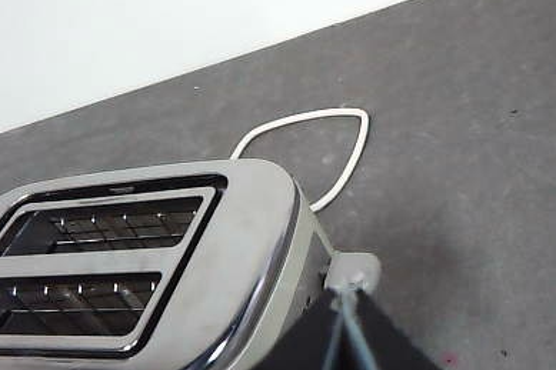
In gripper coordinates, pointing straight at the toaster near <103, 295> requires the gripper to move down.
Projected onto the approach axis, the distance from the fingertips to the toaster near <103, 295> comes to 18cm.
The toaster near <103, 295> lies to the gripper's left.
